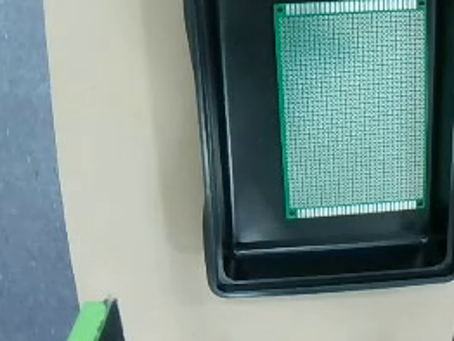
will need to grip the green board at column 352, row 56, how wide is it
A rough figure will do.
Somewhere near 8 cm.
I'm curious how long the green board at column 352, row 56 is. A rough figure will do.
around 12 cm
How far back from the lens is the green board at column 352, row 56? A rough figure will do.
About 32 cm.
